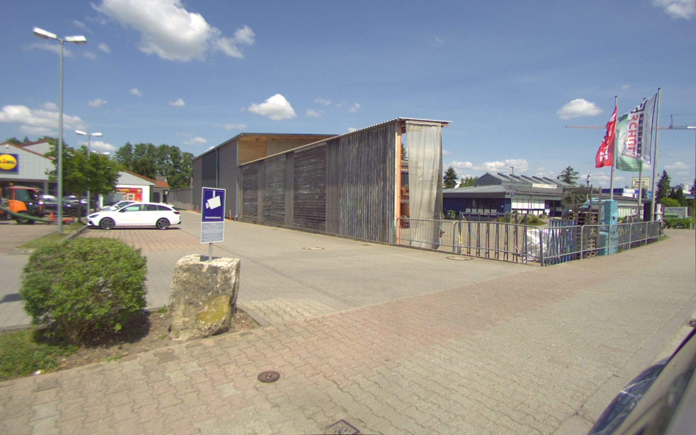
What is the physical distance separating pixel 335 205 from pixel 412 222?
533 cm

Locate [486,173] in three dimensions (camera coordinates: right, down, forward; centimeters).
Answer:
(2385, -640, 5993)

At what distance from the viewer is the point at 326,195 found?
1929cm

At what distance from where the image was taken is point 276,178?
2545 centimetres

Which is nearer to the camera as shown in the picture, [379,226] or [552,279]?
[552,279]

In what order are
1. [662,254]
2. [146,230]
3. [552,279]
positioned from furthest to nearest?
1. [146,230]
2. [662,254]
3. [552,279]

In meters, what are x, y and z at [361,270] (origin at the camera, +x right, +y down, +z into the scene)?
(0.42, 1.28, 8.31)

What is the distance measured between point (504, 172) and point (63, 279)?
64.5 m

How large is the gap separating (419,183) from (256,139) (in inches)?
907

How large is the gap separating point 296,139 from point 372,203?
2224 cm

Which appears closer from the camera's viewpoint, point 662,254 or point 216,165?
point 662,254

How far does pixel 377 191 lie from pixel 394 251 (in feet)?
13.1

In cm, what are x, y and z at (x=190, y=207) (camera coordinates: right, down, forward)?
(-2330, -79, 5471)

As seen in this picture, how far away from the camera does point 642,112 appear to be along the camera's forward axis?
20533 mm

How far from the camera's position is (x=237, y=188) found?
33.2 m

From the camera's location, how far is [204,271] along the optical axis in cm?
783

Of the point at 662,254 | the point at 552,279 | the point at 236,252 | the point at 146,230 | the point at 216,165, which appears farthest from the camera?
the point at 216,165

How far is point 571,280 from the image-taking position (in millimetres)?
7504

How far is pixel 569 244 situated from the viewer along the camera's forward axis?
1255cm

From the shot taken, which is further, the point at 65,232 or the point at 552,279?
the point at 65,232

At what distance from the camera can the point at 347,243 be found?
15192 millimetres

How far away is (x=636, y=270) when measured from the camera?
8.97 metres

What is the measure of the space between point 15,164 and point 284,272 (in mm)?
51158
